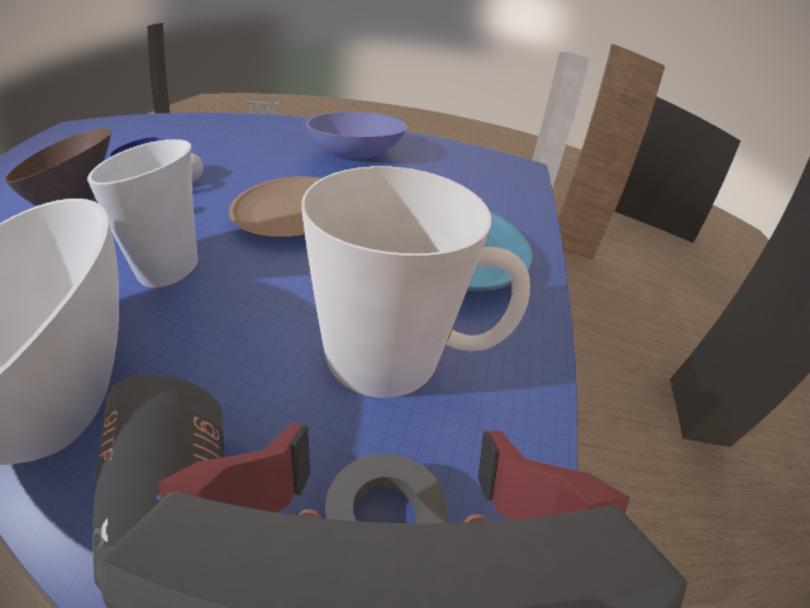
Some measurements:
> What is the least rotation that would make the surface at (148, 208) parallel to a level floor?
83 degrees
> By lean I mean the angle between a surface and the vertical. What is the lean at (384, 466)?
90 degrees
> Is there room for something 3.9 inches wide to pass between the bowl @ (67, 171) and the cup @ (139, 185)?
yes
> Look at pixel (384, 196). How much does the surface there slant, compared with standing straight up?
4 degrees
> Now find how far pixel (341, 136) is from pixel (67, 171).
14.4 inches
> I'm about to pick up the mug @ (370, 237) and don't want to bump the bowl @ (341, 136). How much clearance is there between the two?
10.9 inches
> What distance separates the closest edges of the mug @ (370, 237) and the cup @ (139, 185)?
5.0 inches
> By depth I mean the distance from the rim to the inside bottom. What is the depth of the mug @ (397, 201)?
4.3 inches
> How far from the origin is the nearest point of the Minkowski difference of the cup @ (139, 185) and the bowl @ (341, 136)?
9.1 inches
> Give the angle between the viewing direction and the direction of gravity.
48 degrees
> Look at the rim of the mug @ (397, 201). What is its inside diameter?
3.6 inches
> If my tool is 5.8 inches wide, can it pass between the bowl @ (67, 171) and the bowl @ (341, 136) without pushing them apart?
yes
